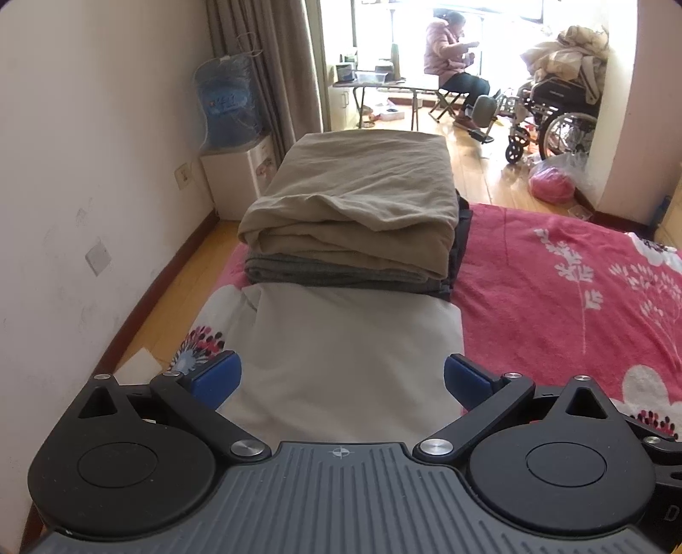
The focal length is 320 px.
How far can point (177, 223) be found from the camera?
3.754 ft

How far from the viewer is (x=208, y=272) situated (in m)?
1.171

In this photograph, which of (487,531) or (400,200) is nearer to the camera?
(487,531)

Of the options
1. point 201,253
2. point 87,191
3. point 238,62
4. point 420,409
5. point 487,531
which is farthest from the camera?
point 201,253

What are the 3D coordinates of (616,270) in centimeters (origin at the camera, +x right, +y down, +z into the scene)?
(40.3, -2.9, 35.1)

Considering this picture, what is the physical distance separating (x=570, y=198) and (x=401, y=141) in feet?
4.729

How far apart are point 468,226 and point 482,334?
0.138 metres

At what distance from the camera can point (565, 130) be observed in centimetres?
143.7

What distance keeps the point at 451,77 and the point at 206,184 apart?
6.246 ft

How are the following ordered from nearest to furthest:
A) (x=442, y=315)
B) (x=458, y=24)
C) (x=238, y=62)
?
1. (x=442, y=315)
2. (x=238, y=62)
3. (x=458, y=24)

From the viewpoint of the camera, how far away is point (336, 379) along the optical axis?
0.261 m

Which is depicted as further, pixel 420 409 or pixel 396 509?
pixel 420 409

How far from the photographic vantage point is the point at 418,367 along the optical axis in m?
0.260

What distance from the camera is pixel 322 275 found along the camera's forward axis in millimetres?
322

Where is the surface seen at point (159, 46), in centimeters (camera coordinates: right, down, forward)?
(-64.4, -86.0, 76.9)

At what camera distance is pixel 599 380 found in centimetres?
25.5

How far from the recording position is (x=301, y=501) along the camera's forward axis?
0.150 feet

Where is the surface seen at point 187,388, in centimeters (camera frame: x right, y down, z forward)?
(-4.7, 3.0, 9.0)

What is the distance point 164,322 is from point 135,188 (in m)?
0.478

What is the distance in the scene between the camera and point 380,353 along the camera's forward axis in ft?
0.890

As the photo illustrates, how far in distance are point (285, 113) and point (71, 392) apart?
1.283 metres

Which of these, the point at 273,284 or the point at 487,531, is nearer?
the point at 487,531

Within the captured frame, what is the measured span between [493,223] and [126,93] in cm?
110.4
